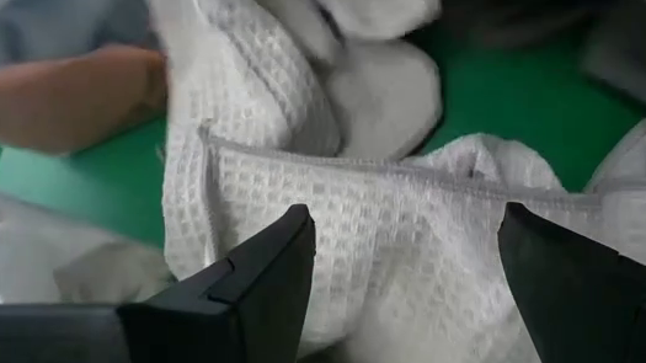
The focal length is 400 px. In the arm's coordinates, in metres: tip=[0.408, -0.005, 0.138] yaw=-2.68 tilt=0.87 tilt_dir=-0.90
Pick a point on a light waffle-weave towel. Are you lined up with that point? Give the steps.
Light waffle-weave towel: at (378, 227)
Where the gripper would land if lowered straight down: (427, 264)
Offset right in the image ≈ -0.016 m
Offset up in the image ≈ 0.012 m
Image right, in the arm's axes = (cos(yaw), sin(yaw)) = (cos(-2.68), sin(-2.68)) = (-0.895, -0.445)
Image up, in the arm's axes = (-sin(yaw), cos(yaw)) = (0.445, -0.895)
Move = offset right × image right + offset up × image up = -0.016 × (-0.895, -0.445) + 0.012 × (0.445, -0.895) = (0.020, -0.004) m
Target = tip + move = (0.408, -0.005) + (0.020, -0.004) = (0.428, -0.009) m
Distance to move = √(0.020² + (-0.004)²) = 0.02040 m
Lined up (within 0.02 m)? 0.02040 ≥ 0.02, so no
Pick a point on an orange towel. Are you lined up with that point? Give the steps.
Orange towel: at (71, 97)
Where the gripper would land if lowered straight down: (427, 264)
Offset right in the image ≈ -0.211 m
Offset up in the image ≈ 0.113 m
Image right, in the arm's axes = (cos(yaw), sin(yaw)) = (cos(-2.68), sin(-2.68)) = (-0.895, -0.445)
Image up, in the arm's axes = (-sin(yaw), cos(yaw)) = (0.445, -0.895)
Move = offset right × image right + offset up × image up = -0.211 × (-0.895, -0.445) + 0.113 × (0.445, -0.895) = (0.239, -0.007) m
Target = tip + move = (0.408, -0.005) + (0.239, -0.007) = (0.647, -0.012) m
Distance to move = √(0.239² + (-0.007)²) = 0.239 m
Lined up (within 0.02 m)? 0.239 ≥ 0.02, so no
